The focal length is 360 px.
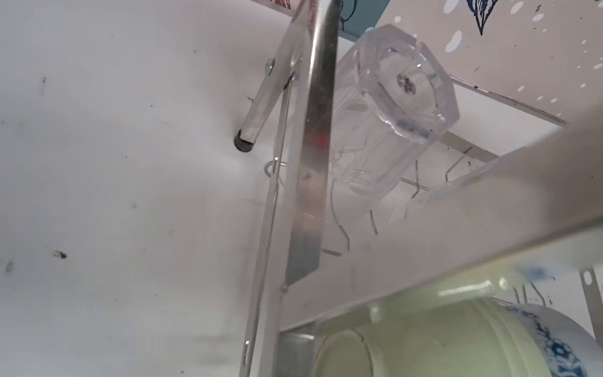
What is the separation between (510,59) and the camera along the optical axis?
1.709 ft

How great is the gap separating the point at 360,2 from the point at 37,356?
430 millimetres

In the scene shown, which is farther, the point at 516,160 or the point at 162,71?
the point at 162,71

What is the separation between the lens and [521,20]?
0.474 metres

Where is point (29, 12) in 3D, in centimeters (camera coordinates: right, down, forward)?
(-19.2, -11.5, 27.0)

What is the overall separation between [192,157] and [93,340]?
0.132 metres

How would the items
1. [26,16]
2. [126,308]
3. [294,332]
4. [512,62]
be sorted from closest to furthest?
1. [294,332]
2. [126,308]
3. [26,16]
4. [512,62]

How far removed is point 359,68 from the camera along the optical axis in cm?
21.9

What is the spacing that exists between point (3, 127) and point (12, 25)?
7.6cm

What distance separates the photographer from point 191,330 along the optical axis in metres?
0.227

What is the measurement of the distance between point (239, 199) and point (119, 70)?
127 mm

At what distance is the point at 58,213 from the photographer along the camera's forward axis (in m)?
0.223

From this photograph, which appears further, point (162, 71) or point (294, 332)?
point (162, 71)

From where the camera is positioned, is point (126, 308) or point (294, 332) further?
point (126, 308)

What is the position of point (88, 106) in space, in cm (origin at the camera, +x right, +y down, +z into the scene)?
(-14.8, -5.2, 26.0)

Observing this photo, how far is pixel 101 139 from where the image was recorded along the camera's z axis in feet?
0.833

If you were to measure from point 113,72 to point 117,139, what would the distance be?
54 millimetres

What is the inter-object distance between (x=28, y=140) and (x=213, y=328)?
161 mm

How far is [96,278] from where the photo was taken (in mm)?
217

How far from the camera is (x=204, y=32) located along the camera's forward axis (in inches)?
13.18

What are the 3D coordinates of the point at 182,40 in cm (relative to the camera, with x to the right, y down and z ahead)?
(-10.0, -11.6, 32.0)

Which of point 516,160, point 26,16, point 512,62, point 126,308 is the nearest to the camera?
point 516,160

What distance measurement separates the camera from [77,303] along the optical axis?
0.207m
